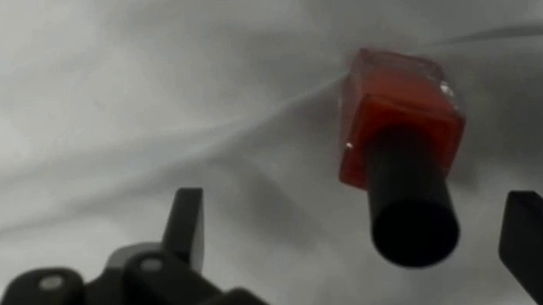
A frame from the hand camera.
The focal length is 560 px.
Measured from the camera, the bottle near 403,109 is 6 inches away.
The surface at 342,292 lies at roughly 8 inches from the camera.
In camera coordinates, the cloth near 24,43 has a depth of 8 inches.
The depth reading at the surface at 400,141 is 5 inches.
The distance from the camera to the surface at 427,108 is 6 inches.
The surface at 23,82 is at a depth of 8 inches.
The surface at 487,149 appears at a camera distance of 7 inches.
